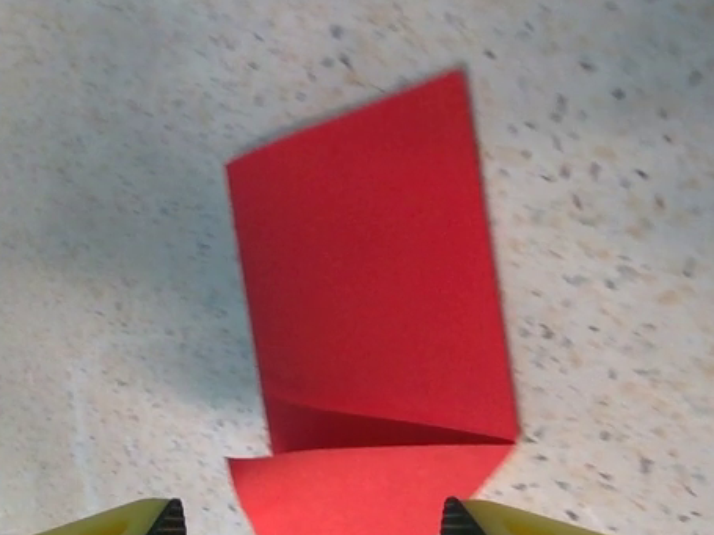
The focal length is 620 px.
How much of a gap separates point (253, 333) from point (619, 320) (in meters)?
0.126

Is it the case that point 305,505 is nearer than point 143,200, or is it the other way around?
point 305,505

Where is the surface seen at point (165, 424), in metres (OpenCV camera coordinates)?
(-0.086, 0.071, 0.267)

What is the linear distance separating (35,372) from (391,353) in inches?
10.98

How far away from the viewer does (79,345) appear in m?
0.318

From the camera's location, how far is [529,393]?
15.5 centimetres

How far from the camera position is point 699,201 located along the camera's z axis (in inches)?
5.06

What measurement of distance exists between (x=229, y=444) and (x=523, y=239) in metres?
0.146

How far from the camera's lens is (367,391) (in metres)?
0.188

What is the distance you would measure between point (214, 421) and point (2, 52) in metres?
0.259

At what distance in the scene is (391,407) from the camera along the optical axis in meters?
0.183

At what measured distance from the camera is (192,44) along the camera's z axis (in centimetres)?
22.9

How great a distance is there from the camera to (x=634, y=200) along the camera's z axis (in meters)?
0.136

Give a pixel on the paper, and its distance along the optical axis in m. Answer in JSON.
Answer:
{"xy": [367, 311], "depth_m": 0.186}

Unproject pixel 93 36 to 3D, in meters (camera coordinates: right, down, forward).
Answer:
(-0.120, -0.105, 0.276)

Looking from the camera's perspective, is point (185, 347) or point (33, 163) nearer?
point (185, 347)

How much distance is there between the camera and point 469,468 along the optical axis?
167 millimetres

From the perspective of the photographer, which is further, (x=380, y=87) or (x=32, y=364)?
(x=32, y=364)
